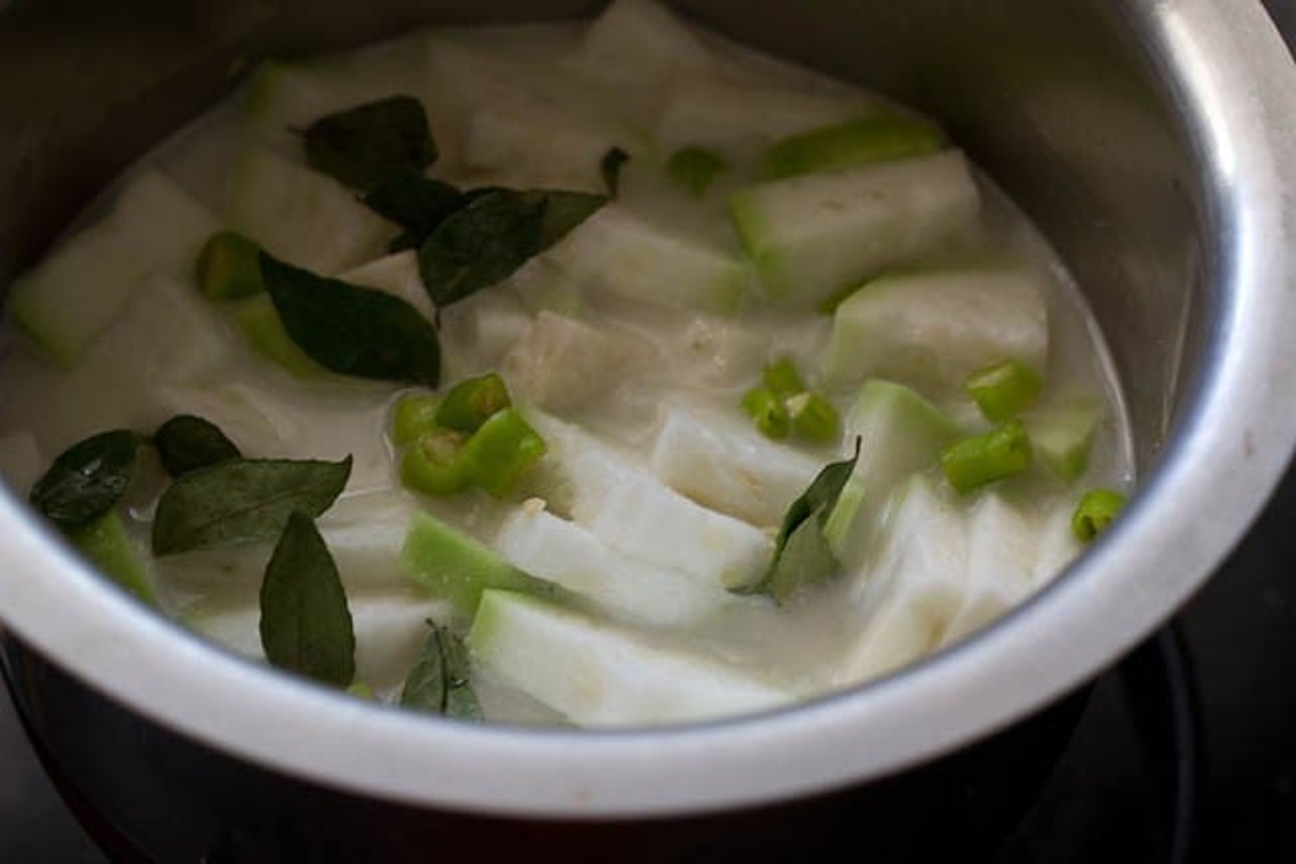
Input: Does the gap between the lens and the sliced gourd with green edge at <606, 668> exceed 30 cm? Write 1 for yes and 0 for no.
Output: 1
Input: How far back from the lens is the curry leaf at <241, 500> in cm?
Output: 48.5 cm.
Input: How far back from the lens is the surface at <92, 460> in cm?
Output: 49.6 cm.
Input: depth of the surface at <371, 39>
I need it in cm.
Output: 58.6 cm.
Input: From the camera, how far is the surface at <568, 243> in cm?
Output: 54.3 cm.
Input: How far off is the surface at <418, 57> from whoever took this picture in cm?
Output: 58.5 cm.
